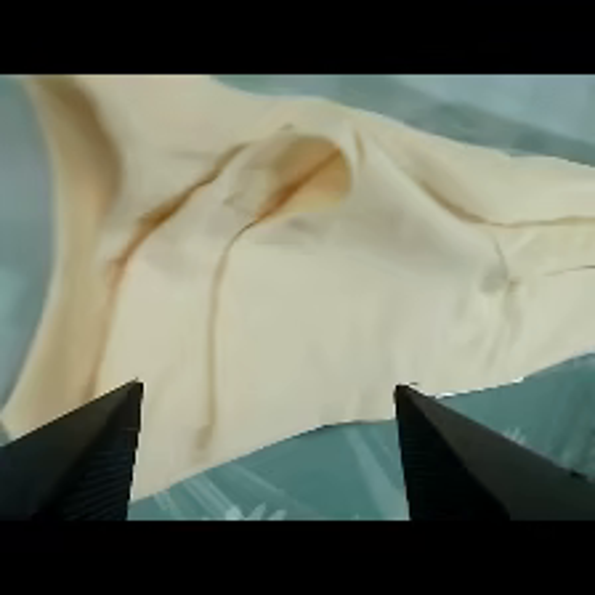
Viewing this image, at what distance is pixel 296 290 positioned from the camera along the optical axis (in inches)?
12.23

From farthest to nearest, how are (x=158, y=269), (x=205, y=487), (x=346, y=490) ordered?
(x=346, y=490) > (x=205, y=487) > (x=158, y=269)

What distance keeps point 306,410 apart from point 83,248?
0.175 metres

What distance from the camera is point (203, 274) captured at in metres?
0.268

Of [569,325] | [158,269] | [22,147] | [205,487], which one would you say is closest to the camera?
[22,147]

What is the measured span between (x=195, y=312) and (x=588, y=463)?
26.64 inches

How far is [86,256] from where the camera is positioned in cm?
22.8

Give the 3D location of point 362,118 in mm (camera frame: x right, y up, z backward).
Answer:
(39, 87, -291)

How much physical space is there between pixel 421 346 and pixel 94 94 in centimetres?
27.4

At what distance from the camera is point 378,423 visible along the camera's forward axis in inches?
16.30

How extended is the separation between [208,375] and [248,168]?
97 mm

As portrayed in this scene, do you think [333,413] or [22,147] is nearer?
[22,147]

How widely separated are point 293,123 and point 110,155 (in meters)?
0.082

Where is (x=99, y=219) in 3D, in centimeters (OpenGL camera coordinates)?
(-6.3, 3.1, -22.5)

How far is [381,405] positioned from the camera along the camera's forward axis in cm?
40.7

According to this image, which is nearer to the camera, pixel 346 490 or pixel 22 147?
pixel 22 147

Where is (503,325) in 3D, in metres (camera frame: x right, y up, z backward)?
(0.170, -0.013, -0.480)

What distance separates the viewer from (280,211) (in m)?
0.283

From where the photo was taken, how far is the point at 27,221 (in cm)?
21.0

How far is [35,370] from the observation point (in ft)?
0.765

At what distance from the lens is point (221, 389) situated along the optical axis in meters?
0.304

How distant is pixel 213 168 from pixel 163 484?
15.2cm
